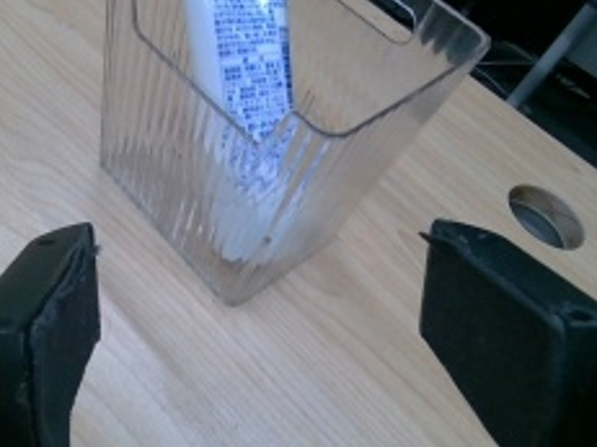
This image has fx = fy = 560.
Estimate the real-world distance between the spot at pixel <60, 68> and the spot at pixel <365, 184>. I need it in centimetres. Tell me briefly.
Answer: About 17.8 centimeters apart.
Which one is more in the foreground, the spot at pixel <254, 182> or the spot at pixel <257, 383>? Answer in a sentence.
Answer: The closer one is the spot at pixel <254, 182>.
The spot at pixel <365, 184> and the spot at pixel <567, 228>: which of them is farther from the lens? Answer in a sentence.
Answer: That would be the spot at pixel <567, 228>.
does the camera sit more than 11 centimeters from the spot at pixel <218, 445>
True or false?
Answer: true
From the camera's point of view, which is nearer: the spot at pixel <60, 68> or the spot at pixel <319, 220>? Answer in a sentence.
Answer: The spot at pixel <319, 220> is the nearer one.
